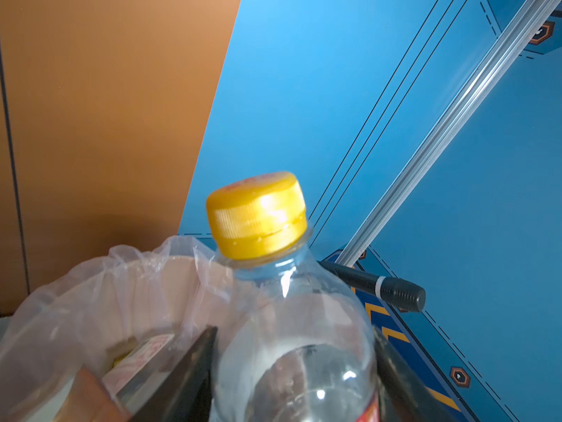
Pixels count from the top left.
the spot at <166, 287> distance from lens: 27.2 cm
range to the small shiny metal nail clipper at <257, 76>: not in view
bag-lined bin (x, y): <110, 278>
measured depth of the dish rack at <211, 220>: dish rack not visible
